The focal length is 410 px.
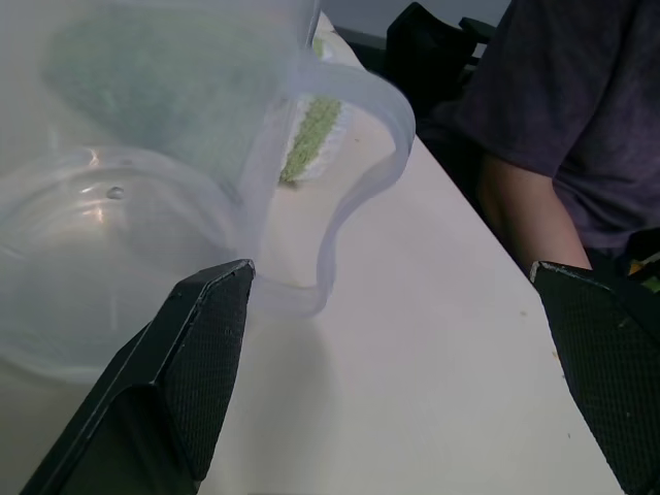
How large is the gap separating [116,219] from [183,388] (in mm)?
106

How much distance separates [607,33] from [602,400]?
0.470 metres

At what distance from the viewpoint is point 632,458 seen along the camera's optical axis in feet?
0.218

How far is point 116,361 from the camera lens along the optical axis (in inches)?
2.38

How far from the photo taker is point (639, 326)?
2.60 inches

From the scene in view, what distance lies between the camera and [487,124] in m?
0.503

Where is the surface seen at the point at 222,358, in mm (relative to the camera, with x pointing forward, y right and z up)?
(81, -21, -22)

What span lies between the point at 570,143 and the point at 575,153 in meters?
0.032

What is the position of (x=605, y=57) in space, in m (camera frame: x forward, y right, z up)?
(0.418, 0.291, 0.197)

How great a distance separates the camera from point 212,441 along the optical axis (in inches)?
2.99

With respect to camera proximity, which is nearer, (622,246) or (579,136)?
(579,136)

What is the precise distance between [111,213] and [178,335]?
0.105 meters

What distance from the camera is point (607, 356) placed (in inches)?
2.87

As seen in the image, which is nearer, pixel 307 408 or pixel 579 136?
pixel 307 408

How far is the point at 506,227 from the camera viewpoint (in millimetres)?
531

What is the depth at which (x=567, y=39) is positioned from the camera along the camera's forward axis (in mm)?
415

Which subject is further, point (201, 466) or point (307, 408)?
point (307, 408)

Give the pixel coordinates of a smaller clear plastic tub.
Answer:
(125, 207)
